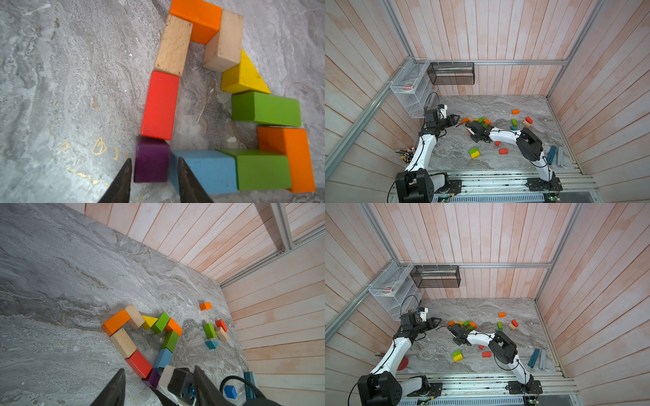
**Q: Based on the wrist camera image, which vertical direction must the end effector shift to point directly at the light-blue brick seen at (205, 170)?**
down

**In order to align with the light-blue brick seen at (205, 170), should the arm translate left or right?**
right

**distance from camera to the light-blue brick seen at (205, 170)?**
0.103 meters

